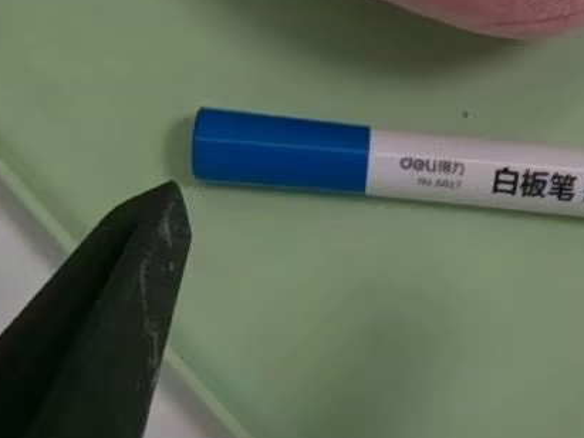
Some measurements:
**Question:** Camera distance of pixel x=426, y=113?
**Answer:** 21.9 cm or so.

**Question:** how far away is the marker at x=498, y=174 from the camera in this shot
**Answer:** About 20.2 cm.

**Question:** Estimate the real-world distance between pixel x=570, y=177 and the marker at x=498, y=174.
**Answer:** 1.7 cm or so.

**Question:** quick q: pixel x=103, y=81 under 10 cm from the cam? True or false?
**Answer:** False.

**Question:** Estimate the real-world distance between pixel x=103, y=81 and pixel x=104, y=90.
**Answer:** Approximately 0.2 cm.

